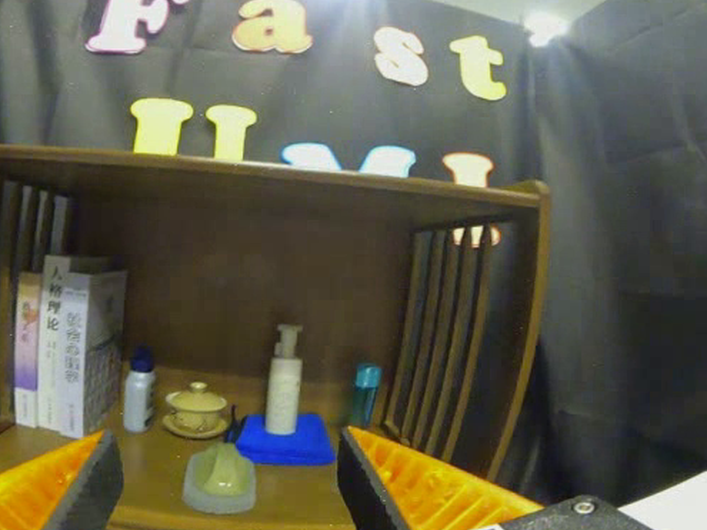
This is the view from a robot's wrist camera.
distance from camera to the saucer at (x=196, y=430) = 0.560 m
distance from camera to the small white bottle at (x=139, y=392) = 0.539 m
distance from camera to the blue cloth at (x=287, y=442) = 0.579 m
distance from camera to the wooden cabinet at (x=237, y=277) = 0.687 m
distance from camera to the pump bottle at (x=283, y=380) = 0.617 m
